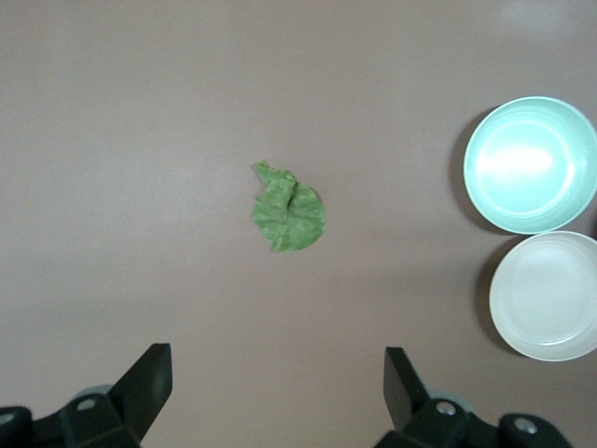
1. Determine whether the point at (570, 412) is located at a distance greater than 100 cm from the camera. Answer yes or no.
no
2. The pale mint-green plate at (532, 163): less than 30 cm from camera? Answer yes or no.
no
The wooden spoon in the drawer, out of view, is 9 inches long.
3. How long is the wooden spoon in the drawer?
The wooden spoon is 9 inches long.
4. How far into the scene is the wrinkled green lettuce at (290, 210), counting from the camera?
54.9 cm
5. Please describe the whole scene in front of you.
I'm looking down at a smooth, greyish-beige surface with a wrinkled green leaf lying near the middle. Two round, empty dishes sit at the right, a mint-green one above a white one. My two black gripper fingers reach in from the bottom edge.
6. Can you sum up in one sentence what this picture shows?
A crinkled green leaf lies on a plain greyish-beige surface, with a mint-green dish and a white dish at the right and my dark gripper fingers at the bottom.
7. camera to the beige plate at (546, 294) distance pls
55.3 cm
